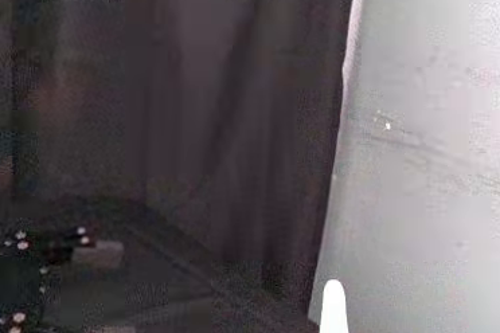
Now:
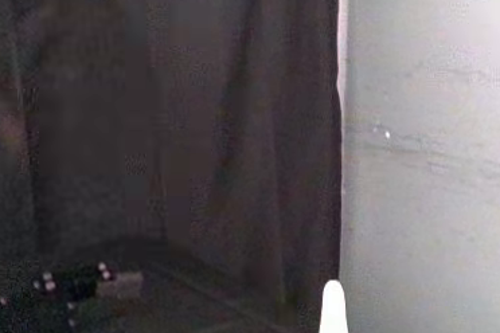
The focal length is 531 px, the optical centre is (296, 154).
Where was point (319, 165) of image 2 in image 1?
[313, 148]
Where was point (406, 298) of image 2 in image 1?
[383, 294]
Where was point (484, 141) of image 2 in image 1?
[487, 146]
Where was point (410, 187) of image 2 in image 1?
[404, 182]
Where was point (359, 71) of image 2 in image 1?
[367, 57]
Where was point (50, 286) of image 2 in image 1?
[22, 246]
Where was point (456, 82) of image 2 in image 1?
[467, 82]
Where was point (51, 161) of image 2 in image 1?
[35, 108]
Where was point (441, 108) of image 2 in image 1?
[447, 106]
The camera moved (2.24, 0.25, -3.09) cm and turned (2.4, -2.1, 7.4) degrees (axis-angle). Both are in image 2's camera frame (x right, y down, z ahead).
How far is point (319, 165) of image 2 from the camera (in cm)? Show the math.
Match in image 1: (313, 148)
Lens distortion: small
Without the rotation = (313, 148) rotated by (-2.4, 2.1, -7.4) degrees = (333, 167)
Shift in x = 333 − 319 = 14 px
Pixels from centre = 333 − 296 = 37 px
Depth = (focal length × move right − pixels from centre × move ahead) ÷ shift = (531 × 2.24 − 37 × (-3.09)) ÷ 14 = (1189.44 − (-114.33)) ÷ 14 = 1303.77 ÷ 14 = 93.1 cm
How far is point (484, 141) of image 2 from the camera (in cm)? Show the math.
Match in image 1: (487, 146)
Lens distortion: small
Without the rotation = (487, 146) rotated by (-2.4, 2.1, -7.4) degrees = (508, 142)
Shift in x = 508 − 484 = 24 px
Pixels from centre = 508 − 296 = 212 px
Depth = (focal length × move right − pixels from centre × move ahead) ÷ shift = (531 × 2.24 − 212 × (-3.09)) ÷ 24 = (1189.44 − (-655.08)) ÷ 24 = 1844.52 ÷ 24 = 76.9 cm
